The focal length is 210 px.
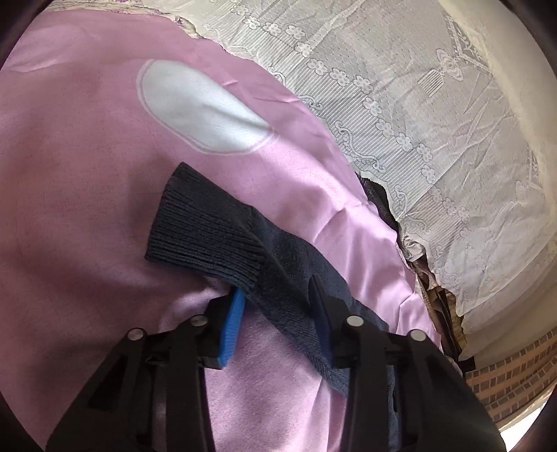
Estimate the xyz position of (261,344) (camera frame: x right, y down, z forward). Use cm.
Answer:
(-0.8, 6.3, 10.2)

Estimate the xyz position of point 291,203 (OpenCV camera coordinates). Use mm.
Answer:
(14, -22, 200)

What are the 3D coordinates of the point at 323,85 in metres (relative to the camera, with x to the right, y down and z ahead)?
(0.113, -0.345, 0.427)

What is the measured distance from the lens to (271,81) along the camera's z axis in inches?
14.33

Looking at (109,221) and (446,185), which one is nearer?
(109,221)

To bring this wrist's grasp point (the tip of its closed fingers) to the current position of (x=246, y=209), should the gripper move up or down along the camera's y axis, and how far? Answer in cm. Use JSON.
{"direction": "up", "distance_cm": 4.7}

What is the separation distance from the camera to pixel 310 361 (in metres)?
0.12

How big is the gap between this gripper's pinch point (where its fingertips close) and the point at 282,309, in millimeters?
23

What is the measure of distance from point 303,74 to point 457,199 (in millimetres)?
520

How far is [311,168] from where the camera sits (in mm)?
244

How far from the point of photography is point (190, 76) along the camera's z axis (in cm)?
15.9

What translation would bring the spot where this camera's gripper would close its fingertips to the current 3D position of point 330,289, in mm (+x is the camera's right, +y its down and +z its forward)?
(45, 16, 36)

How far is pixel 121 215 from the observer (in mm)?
83

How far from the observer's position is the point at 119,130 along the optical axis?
97mm

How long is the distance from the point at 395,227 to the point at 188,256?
0.58 metres

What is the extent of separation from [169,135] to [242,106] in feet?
0.33

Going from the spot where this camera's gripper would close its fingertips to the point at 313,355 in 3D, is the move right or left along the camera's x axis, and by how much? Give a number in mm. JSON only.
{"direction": "right", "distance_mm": 24}

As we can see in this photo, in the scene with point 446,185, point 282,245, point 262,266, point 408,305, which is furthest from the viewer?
point 446,185

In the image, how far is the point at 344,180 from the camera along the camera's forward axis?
1.069 feet

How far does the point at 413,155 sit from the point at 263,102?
1.291 feet

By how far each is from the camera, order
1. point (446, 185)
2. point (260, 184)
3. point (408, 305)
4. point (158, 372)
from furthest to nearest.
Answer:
point (446, 185)
point (408, 305)
point (260, 184)
point (158, 372)

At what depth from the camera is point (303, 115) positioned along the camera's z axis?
1.189ft

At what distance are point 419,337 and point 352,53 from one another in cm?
55.8

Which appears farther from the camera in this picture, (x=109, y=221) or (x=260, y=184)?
(x=260, y=184)

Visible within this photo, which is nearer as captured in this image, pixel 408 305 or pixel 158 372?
pixel 158 372

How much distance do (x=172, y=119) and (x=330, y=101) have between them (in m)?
0.43

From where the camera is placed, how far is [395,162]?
46.3 cm
